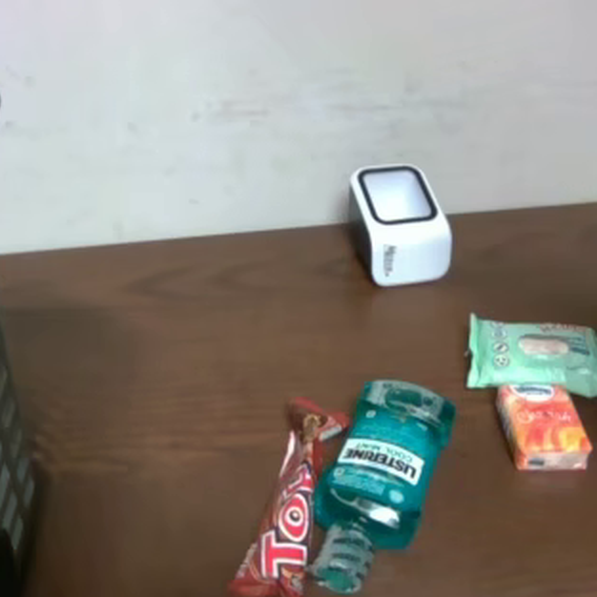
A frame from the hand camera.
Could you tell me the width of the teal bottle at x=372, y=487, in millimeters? 67 mm.
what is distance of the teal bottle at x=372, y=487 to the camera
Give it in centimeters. 40.5 cm.
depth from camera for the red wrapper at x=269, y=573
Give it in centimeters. 37.7 cm.
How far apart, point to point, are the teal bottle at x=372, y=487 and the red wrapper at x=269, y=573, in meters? 0.085 m.
